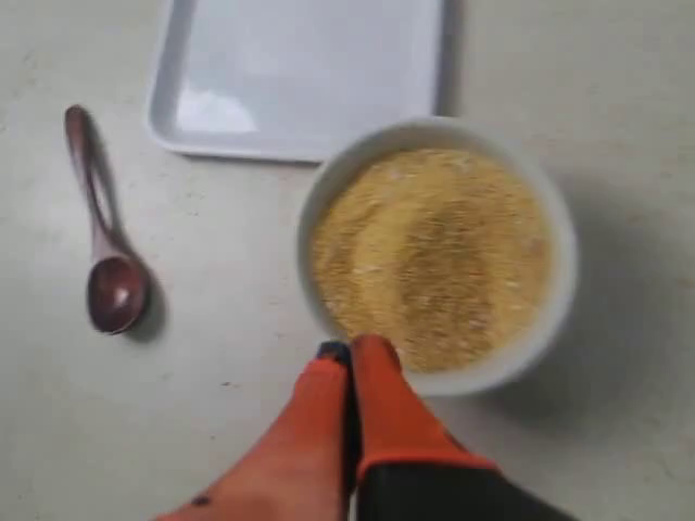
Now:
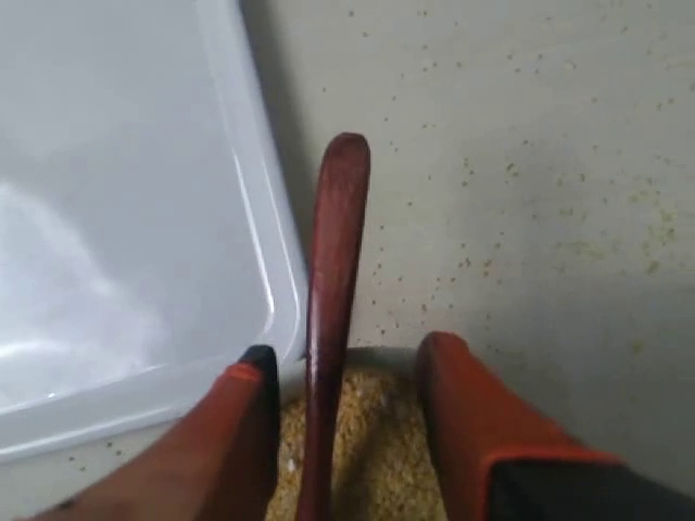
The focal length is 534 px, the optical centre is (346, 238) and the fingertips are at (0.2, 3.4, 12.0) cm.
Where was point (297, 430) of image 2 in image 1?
[412, 163]
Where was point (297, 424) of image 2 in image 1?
[413, 160]
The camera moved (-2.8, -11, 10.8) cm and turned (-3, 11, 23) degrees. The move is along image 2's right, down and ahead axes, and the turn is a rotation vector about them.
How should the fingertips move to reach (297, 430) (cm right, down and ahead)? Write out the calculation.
Match in image 1: (412, 163)
Lens distortion: small
With the camera's turn undone = (412, 163) rotated by (3, -11, -23) degrees = (271, 135)
Parallax in y = 135 - 430 = -295 px
Pixels from centre = 135 - 238 = -103 px
Depth = (focal length * move down - pixels from centre * move ahead) / parallax = (534 * (-11) - (-103) * 10.8) / (-295) = (-5874 - (-1112.4)) / (-295) = -4761.6 / (-295) = 16.1 cm
Right of the camera = (x - centre x) * depth / focal length = (297 - 346) * 16.1 / 534 = -1.5 cm
Down from the camera = (y - centre y) * depth / focal length = (430 - 238) * 16.1 / 534 = 5.8 cm
From the fingertips = (right, down, depth) - fingertips = (-1.5, 5.8, 16.1) - (0.2, 3.4, 12.0) = (-1.7, 2.4, 4.1) cm
Between the fingers? no
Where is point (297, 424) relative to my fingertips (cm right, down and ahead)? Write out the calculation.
Match in image 1: (413, 160)
Lens distortion: small
With the camera's turn undone = (413, 160) rotated by (3, -11, -23) degrees = (271, 132)
Parallax in y = 132 - 424 = -292 px
Pixels from centre = 132 - 238 = -106 px
Depth = (focal length * move down - pixels from centre * move ahead) / parallax = (534 * (-11) - (-106) * 10.8) / (-292) = (-5874 - (-1144.8)) / (-292) = -4729.2 / (-292) = 16.2 cm
Right of the camera = (x - centre x) * depth / focal length = (297 - 346) * 16.2 / 534 = -1.5 cm
Down from the camera = (y - centre y) * depth / focal length = (424 - 238) * 16.2 / 534 = 5.6 cm
From the fingertips = (right, down, depth) - fingertips = (-1.5, 5.6, 16.2) - (0.2, 3.4, 12.0) = (-1.7, 2.2, 4.2) cm
Between the fingers? no
